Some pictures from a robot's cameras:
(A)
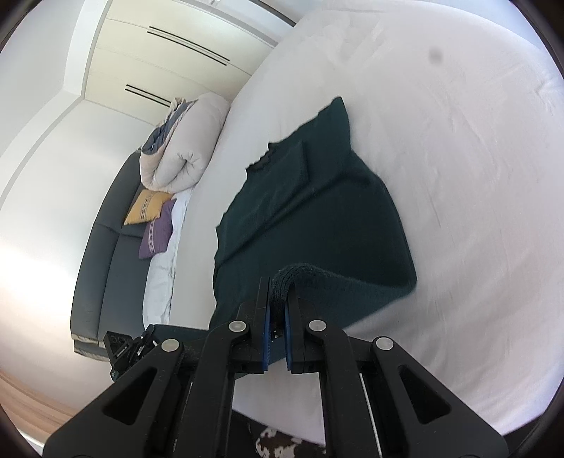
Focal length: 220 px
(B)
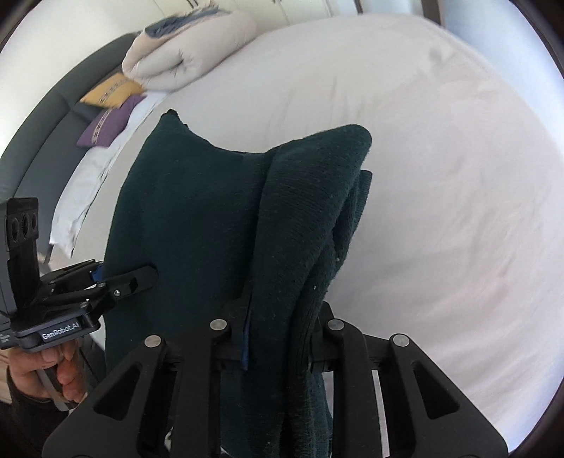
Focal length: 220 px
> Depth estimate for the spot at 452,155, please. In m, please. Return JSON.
{"estimate_m": 0.21}
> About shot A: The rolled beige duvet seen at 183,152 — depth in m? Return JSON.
{"estimate_m": 1.26}
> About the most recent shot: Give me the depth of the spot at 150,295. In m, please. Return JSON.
{"estimate_m": 0.18}
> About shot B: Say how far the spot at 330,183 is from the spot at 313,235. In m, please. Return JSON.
{"estimate_m": 0.02}
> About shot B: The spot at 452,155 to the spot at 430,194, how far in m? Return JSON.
{"estimate_m": 0.09}
